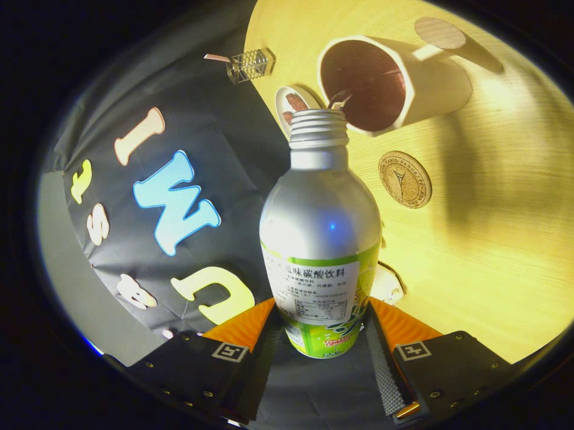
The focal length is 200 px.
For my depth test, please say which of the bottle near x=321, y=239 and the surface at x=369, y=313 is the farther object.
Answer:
The surface at x=369, y=313, by depth.
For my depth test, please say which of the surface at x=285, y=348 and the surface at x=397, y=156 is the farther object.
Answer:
The surface at x=285, y=348, by depth.
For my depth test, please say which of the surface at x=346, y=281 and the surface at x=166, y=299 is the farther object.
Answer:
The surface at x=166, y=299, by depth.
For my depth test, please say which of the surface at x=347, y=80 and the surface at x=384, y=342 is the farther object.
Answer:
The surface at x=347, y=80, by depth.
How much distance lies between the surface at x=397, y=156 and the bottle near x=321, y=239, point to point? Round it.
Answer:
Approximately 23 cm.
